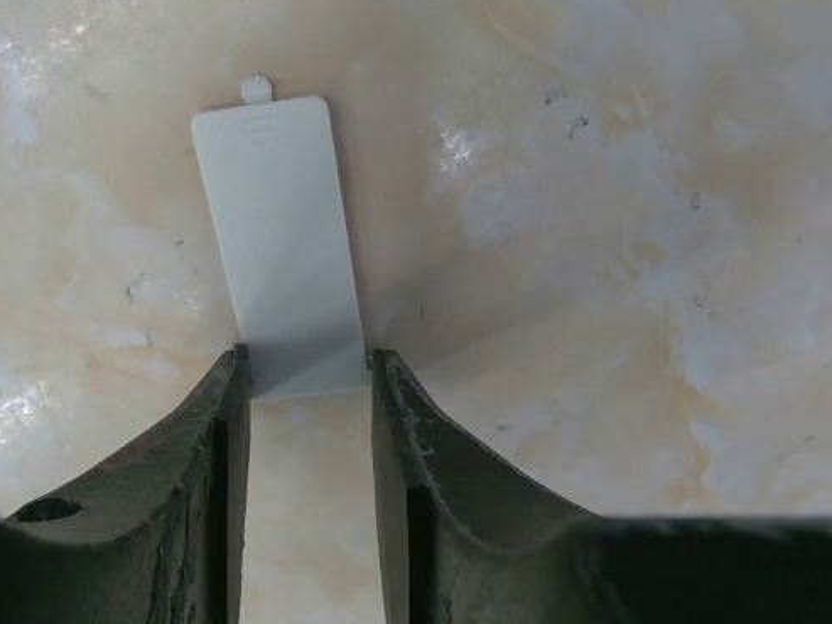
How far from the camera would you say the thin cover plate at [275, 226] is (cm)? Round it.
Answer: 14 cm
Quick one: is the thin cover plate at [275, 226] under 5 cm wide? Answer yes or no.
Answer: yes
